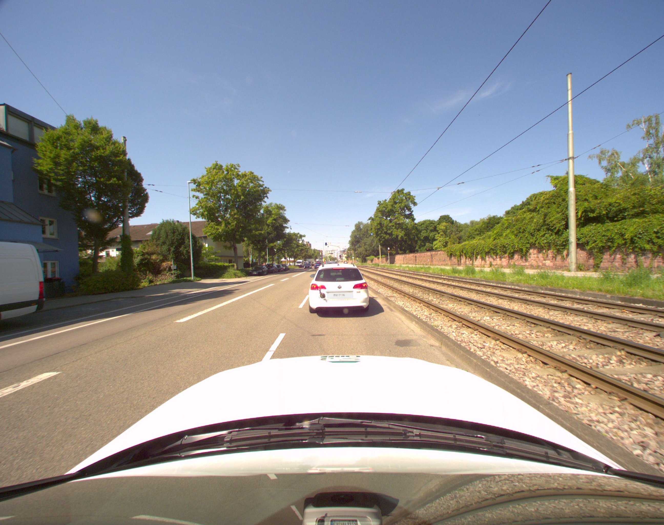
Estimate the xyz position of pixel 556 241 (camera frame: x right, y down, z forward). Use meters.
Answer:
(14.43, -1.28, 16.31)

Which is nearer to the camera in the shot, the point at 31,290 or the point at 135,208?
the point at 31,290

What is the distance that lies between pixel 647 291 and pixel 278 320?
1019cm

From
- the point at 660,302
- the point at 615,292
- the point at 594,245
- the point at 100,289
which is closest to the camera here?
the point at 660,302

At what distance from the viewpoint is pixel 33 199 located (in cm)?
1503

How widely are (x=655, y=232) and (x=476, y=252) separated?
13188mm

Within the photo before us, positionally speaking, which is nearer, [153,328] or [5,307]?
[153,328]

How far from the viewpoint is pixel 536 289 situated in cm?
1018

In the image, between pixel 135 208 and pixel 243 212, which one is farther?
pixel 243 212

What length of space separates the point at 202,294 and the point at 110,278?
21.9 ft

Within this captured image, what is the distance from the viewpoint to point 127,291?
1664 cm

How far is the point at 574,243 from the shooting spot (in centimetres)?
1511

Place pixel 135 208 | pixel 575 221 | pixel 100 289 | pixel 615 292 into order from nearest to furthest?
pixel 615 292 → pixel 100 289 → pixel 575 221 → pixel 135 208

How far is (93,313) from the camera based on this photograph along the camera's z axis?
9991mm

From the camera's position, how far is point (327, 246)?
214 ft

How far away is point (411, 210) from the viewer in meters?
60.1

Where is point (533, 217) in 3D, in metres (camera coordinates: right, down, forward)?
(14.23, -3.13, 17.99)

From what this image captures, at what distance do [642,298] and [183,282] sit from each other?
29.8 m

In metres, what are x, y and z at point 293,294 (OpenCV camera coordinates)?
(-2.02, 1.55, 11.66)

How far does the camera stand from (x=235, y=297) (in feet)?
36.4

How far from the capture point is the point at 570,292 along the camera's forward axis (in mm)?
8745

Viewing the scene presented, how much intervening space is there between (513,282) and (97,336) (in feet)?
48.8

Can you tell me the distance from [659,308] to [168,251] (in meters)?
32.6
